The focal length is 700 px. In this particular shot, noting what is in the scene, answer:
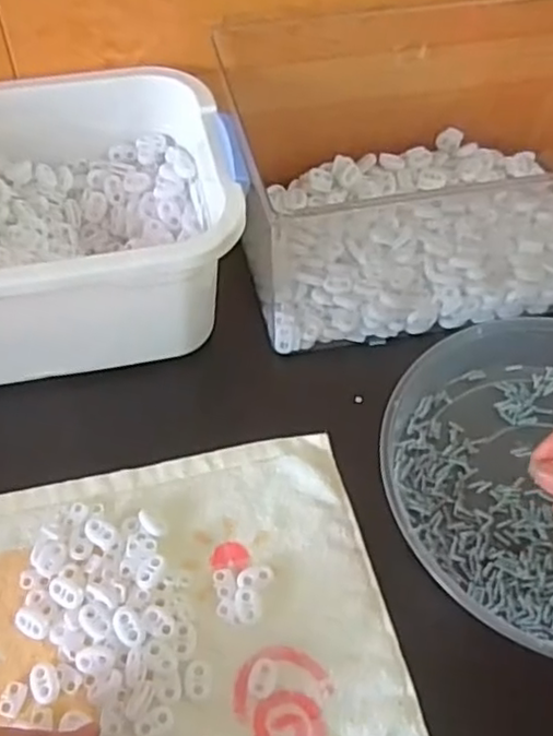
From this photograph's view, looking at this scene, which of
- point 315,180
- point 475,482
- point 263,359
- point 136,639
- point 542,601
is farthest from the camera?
point 315,180

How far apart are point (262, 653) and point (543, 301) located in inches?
13.21

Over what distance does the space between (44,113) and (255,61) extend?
0.520 feet

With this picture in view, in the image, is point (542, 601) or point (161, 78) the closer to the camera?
point (542, 601)

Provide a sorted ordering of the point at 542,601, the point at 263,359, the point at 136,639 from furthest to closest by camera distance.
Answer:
1. the point at 263,359
2. the point at 542,601
3. the point at 136,639

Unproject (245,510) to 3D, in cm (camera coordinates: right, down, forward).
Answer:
(-2.0, 9.3, 43.7)

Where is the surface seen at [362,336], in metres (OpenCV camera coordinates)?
(0.062, -0.020, 0.523)

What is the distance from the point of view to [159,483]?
1.465 ft

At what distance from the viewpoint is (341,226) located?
0.575 m

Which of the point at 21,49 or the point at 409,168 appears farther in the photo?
the point at 409,168

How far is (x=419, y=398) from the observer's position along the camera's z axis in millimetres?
488

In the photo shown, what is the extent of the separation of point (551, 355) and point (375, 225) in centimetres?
16.9

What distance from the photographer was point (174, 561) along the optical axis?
412 millimetres

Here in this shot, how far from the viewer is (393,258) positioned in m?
0.552

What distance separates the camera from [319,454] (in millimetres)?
462

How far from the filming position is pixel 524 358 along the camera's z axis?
51.8 centimetres

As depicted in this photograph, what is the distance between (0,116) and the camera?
0.514 m

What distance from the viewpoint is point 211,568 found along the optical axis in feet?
1.349

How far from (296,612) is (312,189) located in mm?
353

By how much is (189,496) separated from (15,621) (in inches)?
5.09

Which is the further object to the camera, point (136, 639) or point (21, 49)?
point (21, 49)

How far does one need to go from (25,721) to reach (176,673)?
0.278ft

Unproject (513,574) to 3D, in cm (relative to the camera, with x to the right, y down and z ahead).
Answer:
(14.2, 12.7, 42.0)
